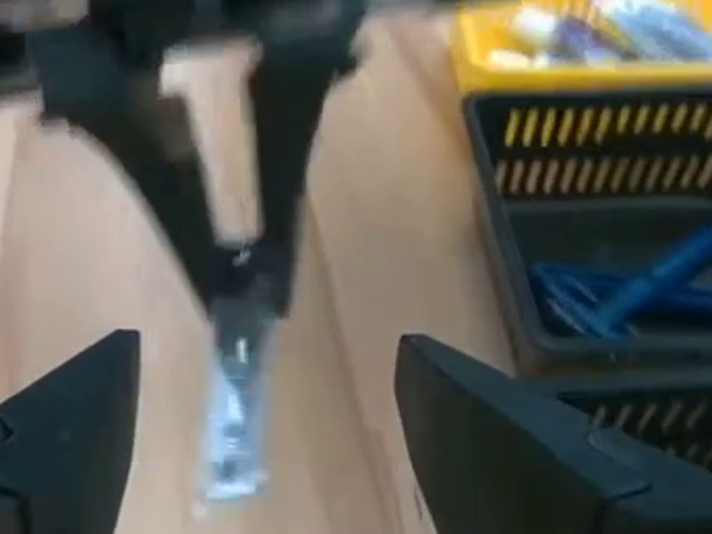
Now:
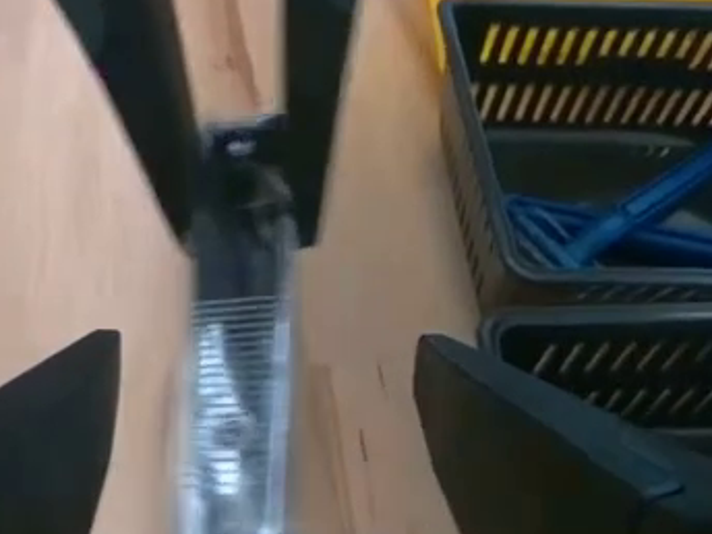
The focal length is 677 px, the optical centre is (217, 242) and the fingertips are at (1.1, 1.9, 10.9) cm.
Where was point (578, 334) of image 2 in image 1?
[600, 397]
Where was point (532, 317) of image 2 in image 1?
[558, 384]
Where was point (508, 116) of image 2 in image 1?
[537, 190]
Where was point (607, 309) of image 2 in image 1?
[624, 375]
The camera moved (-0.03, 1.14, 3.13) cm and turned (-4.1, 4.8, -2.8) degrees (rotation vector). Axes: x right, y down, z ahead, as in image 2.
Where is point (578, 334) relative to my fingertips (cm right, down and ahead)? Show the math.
In image 1: (600, 397)
Lens distortion: small
Without the rotation = (600, 397) rotated by (4.1, -4.8, 2.8) degrees = (517, 358)
Disparity in x = 517 - 578 = -61 px
Pixels from centre = 517 - 217 = 300 px
Depth = (focal length × move right - pixels from centre × move ahead) / disparity = (677 × (-0.03) - 300 × 3.13) / (-61) = (-20.31 - 939) / (-61) = -959.31 / (-61) = 15.7 cm
Right of the camera = (x - centre x) × depth / focal length = (578 - 217) × 15.7 / 677 = 8.4 cm
Down from the camera = (y - centre y) × depth / focal length = (334 - 242) × 15.7 / 677 = 2.1 cm
Offset = (right, down, depth) - fingertips = (8.4, 2.1, 15.7) - (1.1, 1.9, 10.9) = (7.3, 0.2, 4.8) cm
Between the fingers? no
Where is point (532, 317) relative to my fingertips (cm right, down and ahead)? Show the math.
In image 1: (558, 384)
Lens distortion: small
Without the rotation = (558, 384) rotated by (4.1, -4.8, 2.8) degrees = (480, 344)
Disparity in x = 480 - 532 = -52 px
Pixels from centre = 480 - 217 = 263 px
Depth = (focal length × move right - pixels from centre × move ahead) / disparity = (677 × (-0.03) - 263 × 3.13) / (-52) = (-20.31 - 823.19) / (-52) = -843.5 / (-52) = 16.2 cm
Right of the camera = (x - centre x) × depth / focal length = (532 - 217) × 16.2 / 677 = 7.5 cm
Down from the camera = (y - centre y) × depth / focal length = (317 - 242) × 16.2 / 677 = 1.8 cm
Offset = (right, down, depth) - fingertips = (7.5, 1.8, 16.2) - (1.1, 1.9, 10.9) = (6.4, -0.1, 5.3) cm
Between the fingers? no
